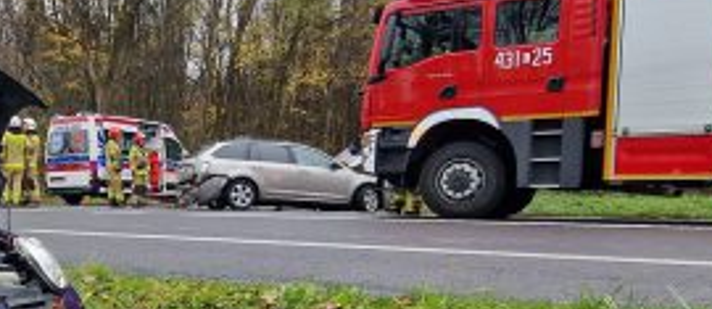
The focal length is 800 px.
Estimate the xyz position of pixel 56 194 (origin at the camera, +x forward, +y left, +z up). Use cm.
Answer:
(1800, 711, -92)

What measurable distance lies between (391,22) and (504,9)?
4.97 ft

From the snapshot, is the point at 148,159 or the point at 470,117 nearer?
the point at 470,117

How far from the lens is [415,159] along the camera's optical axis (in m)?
11.1

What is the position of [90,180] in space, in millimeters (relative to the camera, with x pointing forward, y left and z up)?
(17160, 5957, -574)

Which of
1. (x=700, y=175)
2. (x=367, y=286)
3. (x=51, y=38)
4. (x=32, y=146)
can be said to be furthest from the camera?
(x=51, y=38)

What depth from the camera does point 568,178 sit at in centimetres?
1033

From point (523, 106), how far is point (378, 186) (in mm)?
6075

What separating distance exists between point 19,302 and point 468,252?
15.3 feet

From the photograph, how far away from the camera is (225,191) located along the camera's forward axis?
51.7 ft

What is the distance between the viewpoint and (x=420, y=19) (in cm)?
1112

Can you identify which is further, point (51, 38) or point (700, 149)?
point (51, 38)

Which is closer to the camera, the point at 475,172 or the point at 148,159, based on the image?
the point at 475,172

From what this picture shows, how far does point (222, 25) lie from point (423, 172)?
22.2m

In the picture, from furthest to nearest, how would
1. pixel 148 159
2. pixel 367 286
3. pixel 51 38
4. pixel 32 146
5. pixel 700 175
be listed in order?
1. pixel 51 38
2. pixel 148 159
3. pixel 32 146
4. pixel 700 175
5. pixel 367 286

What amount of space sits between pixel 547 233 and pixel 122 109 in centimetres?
1943

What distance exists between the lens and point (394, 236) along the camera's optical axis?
8.44 m

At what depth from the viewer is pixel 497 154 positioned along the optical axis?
10733 millimetres

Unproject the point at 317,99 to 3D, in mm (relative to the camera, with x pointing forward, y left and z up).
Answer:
(34217, 1748, 2334)

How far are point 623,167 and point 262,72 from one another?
23.3m

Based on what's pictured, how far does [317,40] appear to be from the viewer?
105ft

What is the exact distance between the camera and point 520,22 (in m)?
10.6

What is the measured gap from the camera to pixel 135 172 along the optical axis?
17127 mm
